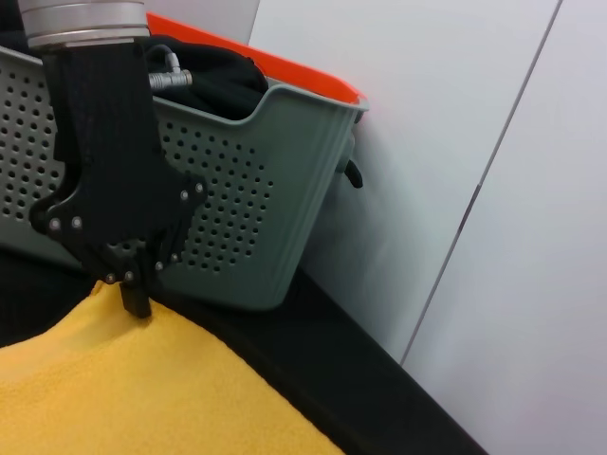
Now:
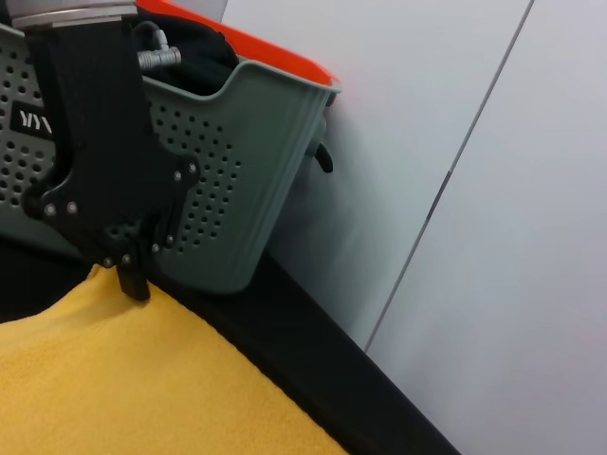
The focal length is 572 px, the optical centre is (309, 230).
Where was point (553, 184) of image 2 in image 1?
[585, 194]
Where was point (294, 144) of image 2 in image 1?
[324, 163]
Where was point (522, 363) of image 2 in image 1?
[559, 374]
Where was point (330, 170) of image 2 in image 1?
[360, 185]
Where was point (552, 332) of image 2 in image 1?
[589, 342]
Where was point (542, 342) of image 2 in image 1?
[579, 353]
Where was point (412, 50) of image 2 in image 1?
[437, 65]
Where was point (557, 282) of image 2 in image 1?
[592, 292]
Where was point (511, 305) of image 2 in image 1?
[547, 316]
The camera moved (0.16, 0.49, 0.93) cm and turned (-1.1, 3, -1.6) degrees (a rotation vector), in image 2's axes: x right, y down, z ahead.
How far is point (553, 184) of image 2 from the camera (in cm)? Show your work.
In image 1: (585, 194)
Lens distortion: small
With the camera's turn undone = (585, 194) rotated by (1.1, -3, 1.6) degrees = (550, 191)
Parallax in y = 191 - 184 = 7 px, too small to triangulate
Estimated depth: about 43.4 cm
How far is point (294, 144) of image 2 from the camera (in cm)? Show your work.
In image 1: (324, 163)
Lens distortion: small
With the camera's turn undone = (324, 163) rotated by (1.1, -3, 1.6) degrees = (296, 152)
Parallax in y = 152 - 144 = 8 px, too small to triangulate
Estimated depth: about 43.6 cm
